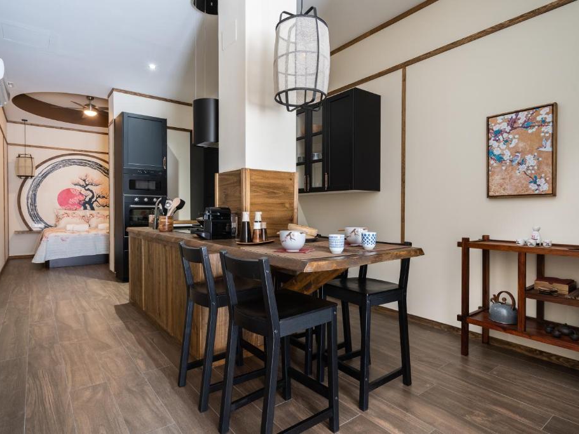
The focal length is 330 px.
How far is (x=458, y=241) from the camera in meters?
2.72

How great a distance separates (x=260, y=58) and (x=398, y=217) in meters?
1.97

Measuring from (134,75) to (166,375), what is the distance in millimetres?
4279

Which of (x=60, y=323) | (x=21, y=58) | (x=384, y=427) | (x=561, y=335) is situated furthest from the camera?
(x=21, y=58)

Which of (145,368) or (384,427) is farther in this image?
(145,368)

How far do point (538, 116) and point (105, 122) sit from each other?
26.6 feet

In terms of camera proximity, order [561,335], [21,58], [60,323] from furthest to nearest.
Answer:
[21,58]
[60,323]
[561,335]

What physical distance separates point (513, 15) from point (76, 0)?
12.1ft

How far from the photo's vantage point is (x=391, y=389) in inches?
77.0

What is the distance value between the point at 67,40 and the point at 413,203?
4.19m

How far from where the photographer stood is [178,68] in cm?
460

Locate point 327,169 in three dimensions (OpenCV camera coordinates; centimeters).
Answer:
(40, -50, 346)

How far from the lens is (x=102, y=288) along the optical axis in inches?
183

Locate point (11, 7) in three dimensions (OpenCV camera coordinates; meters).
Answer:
(-2.61, -1.98, 3.21)

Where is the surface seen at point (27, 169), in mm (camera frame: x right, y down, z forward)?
(-5578, -1000, 7236)

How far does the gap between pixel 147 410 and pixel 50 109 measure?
24.5ft

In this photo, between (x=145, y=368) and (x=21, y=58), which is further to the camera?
(x=21, y=58)

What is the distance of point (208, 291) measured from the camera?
1725 millimetres

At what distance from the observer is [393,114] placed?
133 inches

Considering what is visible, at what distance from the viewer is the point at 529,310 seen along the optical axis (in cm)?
245

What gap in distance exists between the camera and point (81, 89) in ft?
17.5

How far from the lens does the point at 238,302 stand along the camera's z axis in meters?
1.74

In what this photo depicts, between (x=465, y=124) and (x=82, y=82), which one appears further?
(x=82, y=82)
